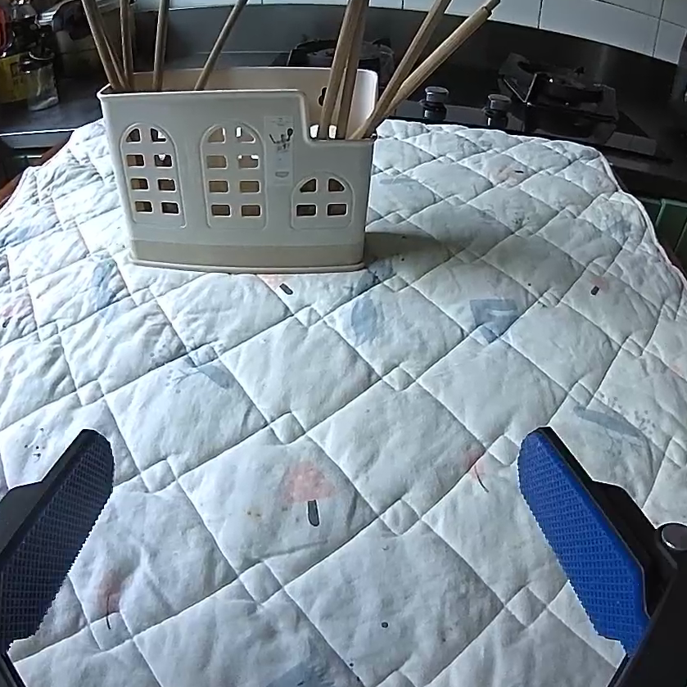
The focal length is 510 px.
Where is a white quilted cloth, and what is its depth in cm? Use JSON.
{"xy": [411, 646], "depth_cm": 18.0}
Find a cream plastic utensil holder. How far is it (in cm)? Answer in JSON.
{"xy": [224, 180], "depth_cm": 34.7}
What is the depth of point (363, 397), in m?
0.296
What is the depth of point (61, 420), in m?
0.273
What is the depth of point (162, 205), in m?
0.365
